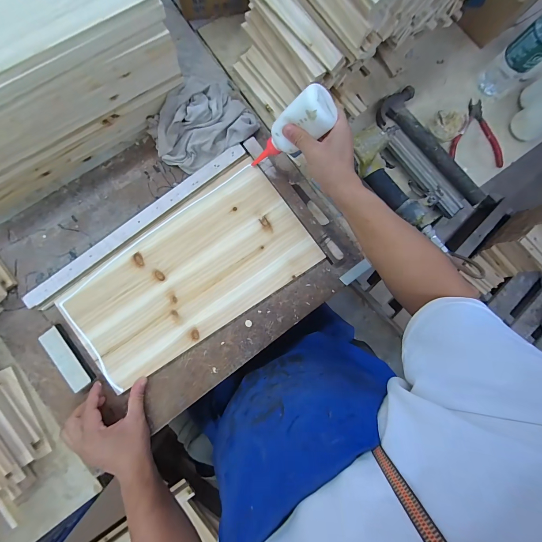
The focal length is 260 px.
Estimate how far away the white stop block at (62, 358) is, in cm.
43.1
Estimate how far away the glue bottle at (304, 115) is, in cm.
42.4
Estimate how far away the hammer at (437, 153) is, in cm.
52.0
